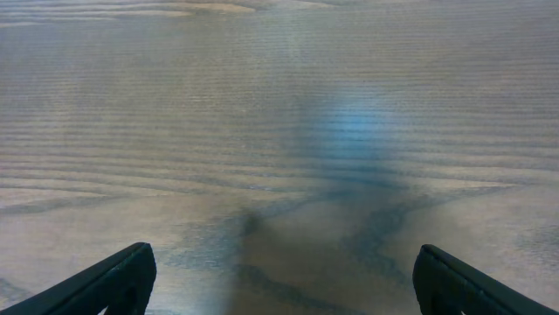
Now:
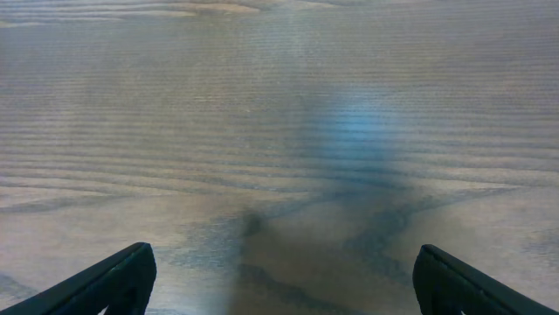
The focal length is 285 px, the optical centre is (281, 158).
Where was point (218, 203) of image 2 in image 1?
[214, 203]
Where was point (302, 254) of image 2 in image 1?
[298, 253]
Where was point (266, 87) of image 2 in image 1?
[262, 87]
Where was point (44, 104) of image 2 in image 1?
[38, 105]
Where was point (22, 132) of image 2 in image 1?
[15, 133]
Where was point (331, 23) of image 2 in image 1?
[326, 23]
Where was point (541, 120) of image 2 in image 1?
[534, 119]
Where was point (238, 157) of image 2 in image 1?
[233, 157]
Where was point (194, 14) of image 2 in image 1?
[189, 14]
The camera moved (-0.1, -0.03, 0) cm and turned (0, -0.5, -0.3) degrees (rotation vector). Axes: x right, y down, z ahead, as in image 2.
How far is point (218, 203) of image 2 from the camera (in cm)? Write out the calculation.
In image 1: (214, 203)
Lens distortion: small
With the camera's turn undone = (214, 203) rotated by (0, 0.5, 0.3) degrees = (216, 203)
Parallax in x = 216 − 218 = -2 px, too small to triangulate
Depth ≈ 18.3 cm
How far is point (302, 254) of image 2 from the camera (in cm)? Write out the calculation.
In image 1: (298, 253)
Lens distortion: small
With the camera's turn undone = (298, 253) rotated by (0, 0.5, 0.3) degrees = (300, 253)
Parallax in x = 300 − 302 = -2 px, too small to triangulate
Depth ≈ 16.6 cm
